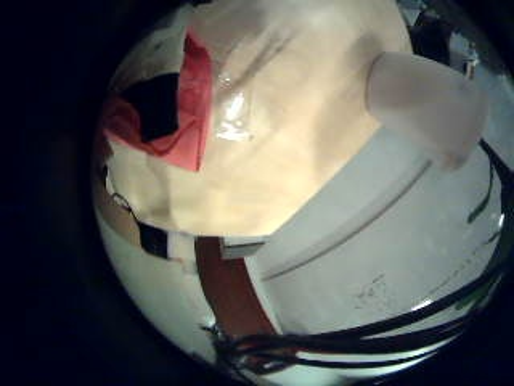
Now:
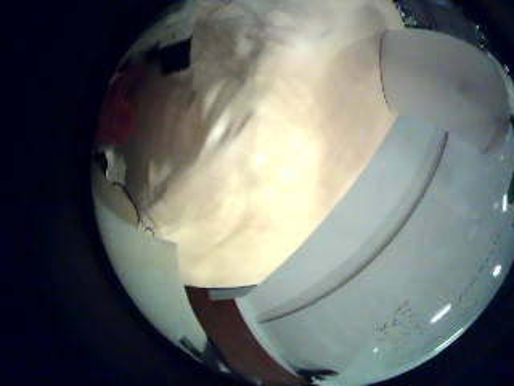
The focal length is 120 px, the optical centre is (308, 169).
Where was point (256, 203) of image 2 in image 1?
[278, 178]
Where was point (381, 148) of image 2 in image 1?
[383, 136]
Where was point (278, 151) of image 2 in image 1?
[291, 155]
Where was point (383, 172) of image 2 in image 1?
[380, 158]
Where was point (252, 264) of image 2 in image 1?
[269, 216]
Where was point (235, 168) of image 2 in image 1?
[270, 163]
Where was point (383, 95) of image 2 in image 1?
[367, 111]
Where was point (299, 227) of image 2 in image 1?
[301, 193]
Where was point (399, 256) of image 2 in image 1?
[381, 232]
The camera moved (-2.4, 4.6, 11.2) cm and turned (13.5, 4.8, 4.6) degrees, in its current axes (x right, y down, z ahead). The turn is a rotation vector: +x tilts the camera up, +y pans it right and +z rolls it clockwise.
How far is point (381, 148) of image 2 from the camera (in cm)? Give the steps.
Same point in image 1: (383, 136)
Lens distortion: too large to triangulate
Estimated depth ~ 63.7 cm
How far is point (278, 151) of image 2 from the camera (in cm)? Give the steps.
Same point in image 1: (291, 155)
Lens distortion: small
Without the rotation = (291, 155) rotated by (-13.5, -4.8, -4.6) degrees = (281, 185)
Shift in y = 185 - 151 = 34 px
Pixels from centre = 185 - 169 = 16 px
Depth = (focal length * move down - pixels from centre * move ahead) / shift = (120 * 4.6 - 16 * 11.2) / 34 = (552 - 179.2) / 34 = 372.8 / 34 = 11.0 cm
